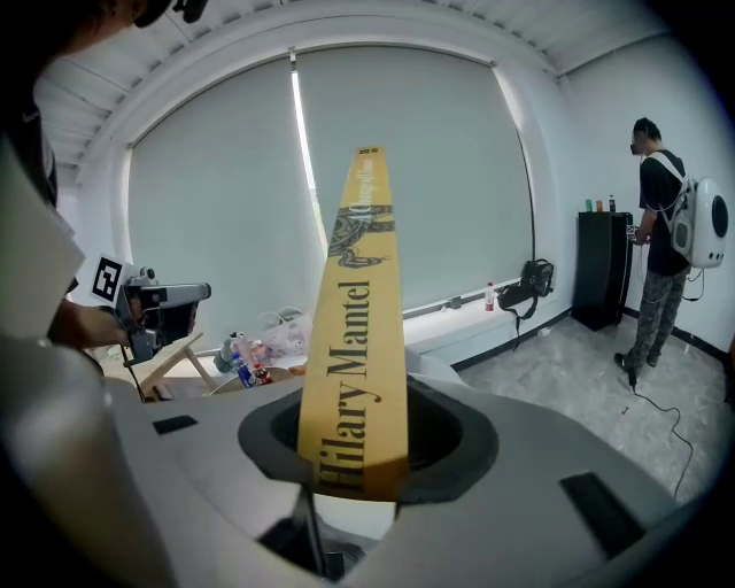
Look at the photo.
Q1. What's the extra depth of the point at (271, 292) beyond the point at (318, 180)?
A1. The depth gap between the point at (318, 180) and the farther point at (271, 292) is 18.7 cm.

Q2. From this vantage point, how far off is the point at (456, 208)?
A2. The z-distance from the camera to the point at (456, 208) is 99.6 cm.

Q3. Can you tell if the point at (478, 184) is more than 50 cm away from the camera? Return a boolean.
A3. true

